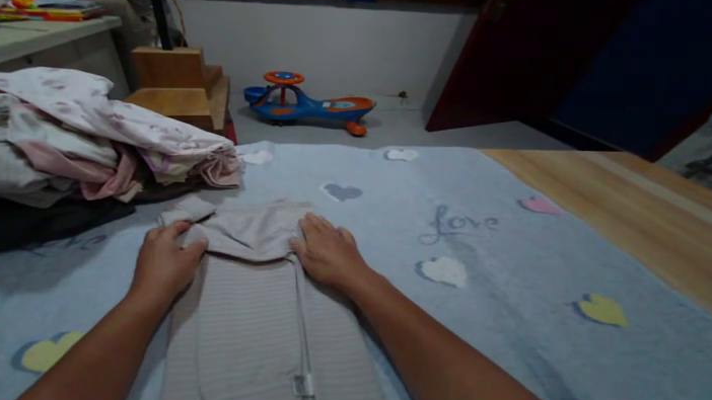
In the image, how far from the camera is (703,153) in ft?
5.739

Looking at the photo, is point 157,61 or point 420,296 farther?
point 157,61

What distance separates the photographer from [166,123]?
43.3 centimetres

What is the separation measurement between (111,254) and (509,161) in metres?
0.804

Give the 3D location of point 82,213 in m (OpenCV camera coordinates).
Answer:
(-0.399, 0.029, 0.398)

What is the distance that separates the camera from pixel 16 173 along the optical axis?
0.878 ft

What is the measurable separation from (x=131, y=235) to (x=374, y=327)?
36.5 centimetres

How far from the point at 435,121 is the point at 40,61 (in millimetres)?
1994

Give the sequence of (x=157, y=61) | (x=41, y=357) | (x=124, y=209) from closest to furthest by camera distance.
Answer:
1. (x=41, y=357)
2. (x=124, y=209)
3. (x=157, y=61)

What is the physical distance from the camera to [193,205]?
0.456m

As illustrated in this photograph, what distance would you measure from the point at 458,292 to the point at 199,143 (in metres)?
0.467

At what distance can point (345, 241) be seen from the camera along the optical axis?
46.5 centimetres

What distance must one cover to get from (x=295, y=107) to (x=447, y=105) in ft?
3.054

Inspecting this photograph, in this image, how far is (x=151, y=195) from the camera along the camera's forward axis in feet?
1.523

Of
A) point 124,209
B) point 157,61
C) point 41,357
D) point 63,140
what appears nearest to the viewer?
point 41,357

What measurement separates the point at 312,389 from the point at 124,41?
147.3cm

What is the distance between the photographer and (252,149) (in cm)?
68.5

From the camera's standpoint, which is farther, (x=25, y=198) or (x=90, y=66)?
(x=90, y=66)

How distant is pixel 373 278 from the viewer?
0.386m

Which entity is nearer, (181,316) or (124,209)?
(181,316)

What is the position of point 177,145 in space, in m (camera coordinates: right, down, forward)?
(-0.274, -0.112, 0.433)

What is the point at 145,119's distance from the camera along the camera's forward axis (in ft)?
1.356

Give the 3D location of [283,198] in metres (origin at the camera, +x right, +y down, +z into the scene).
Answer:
(-0.132, -0.004, 0.553)
